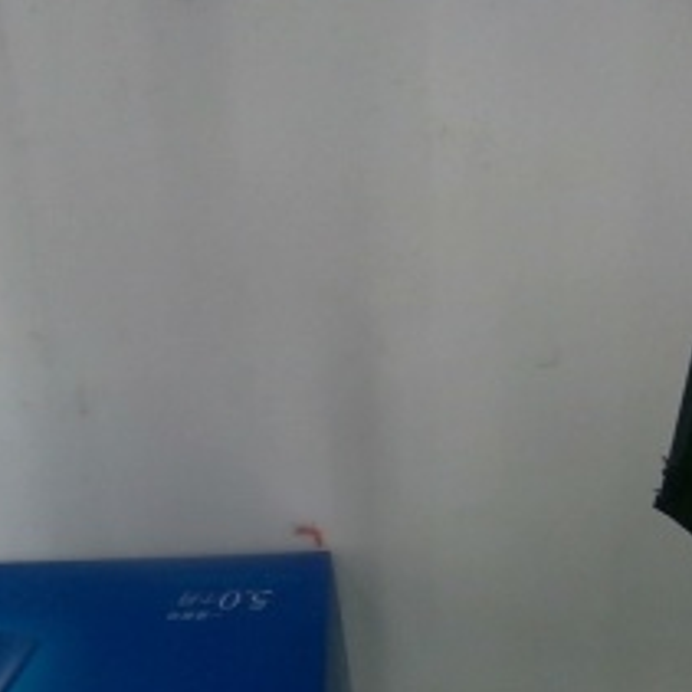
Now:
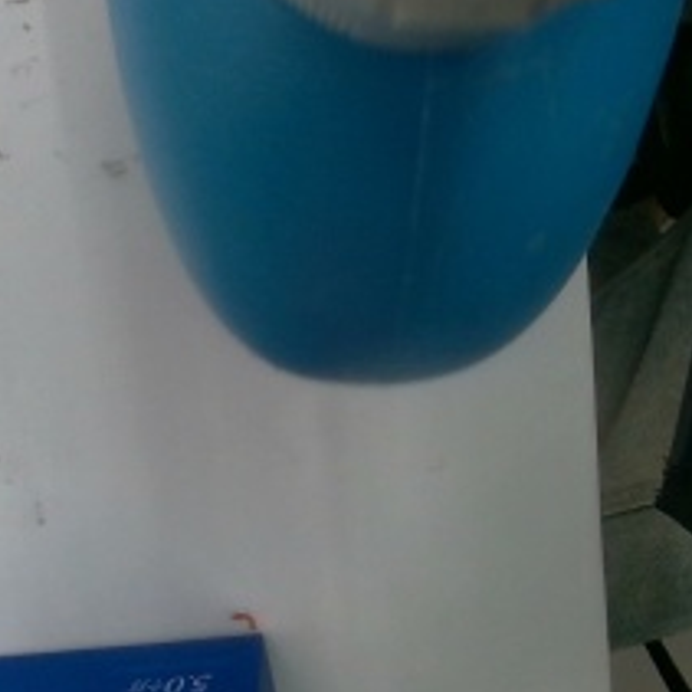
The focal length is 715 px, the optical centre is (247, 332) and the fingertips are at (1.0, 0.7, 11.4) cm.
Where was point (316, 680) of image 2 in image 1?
[387, 606]
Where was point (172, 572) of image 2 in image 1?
[229, 475]
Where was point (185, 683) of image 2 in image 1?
[242, 598]
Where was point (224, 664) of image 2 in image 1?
[287, 581]
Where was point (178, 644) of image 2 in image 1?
[235, 558]
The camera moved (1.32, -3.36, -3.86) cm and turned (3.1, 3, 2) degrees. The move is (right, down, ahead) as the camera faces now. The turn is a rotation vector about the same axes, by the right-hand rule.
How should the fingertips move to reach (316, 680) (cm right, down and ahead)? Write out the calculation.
Same point in image 1: (387, 606)
Lens distortion: small
Corrected for the turn = (387, 606) rotated by (-3.1, -3, -2) degrees = (361, 644)
Disparity in x = 361 - 316 = 45 px
Pixels from centre = 361 - 247 = 114 px
Depth = (focal length × move right - pixels from centre × move ahead) / disparity = (715 × 1.32 - 114 × (-3.86)) / 45 = (943.8 - (-440.04)) / 45 = 1383.84 / 45 = 30.8 cm
Right of the camera ≈ 3.0 cm
Down from the camera ≈ 15.1 cm
From the fingertips = (right, down, depth) - fingertips = (3.0, 15.1, 30.8) - (1.0, 0.7, 11.4) = (2.0, 14.4, 19.4) cm
If I closed now, would that point be between the fingertips? no
